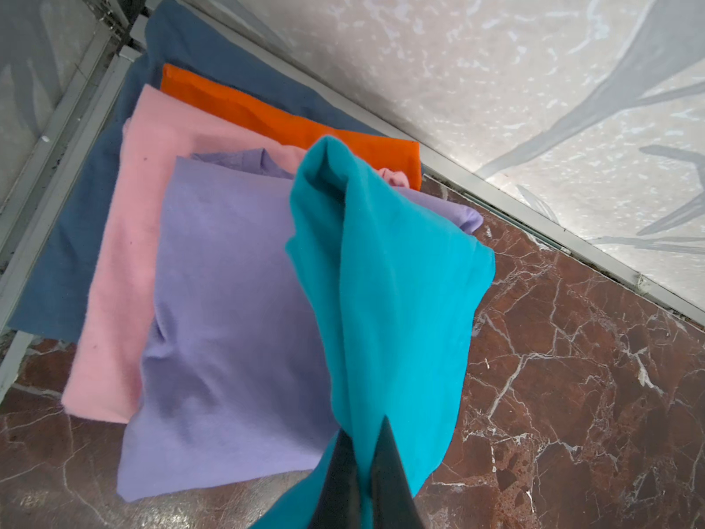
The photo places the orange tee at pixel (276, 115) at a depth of 242 mm.
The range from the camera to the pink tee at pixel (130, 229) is 184 mm.
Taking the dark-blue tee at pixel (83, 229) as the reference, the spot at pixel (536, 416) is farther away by 142 mm.
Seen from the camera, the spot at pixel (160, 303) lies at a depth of 174 mm.
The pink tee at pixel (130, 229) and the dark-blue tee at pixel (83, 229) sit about 54 mm from each other.
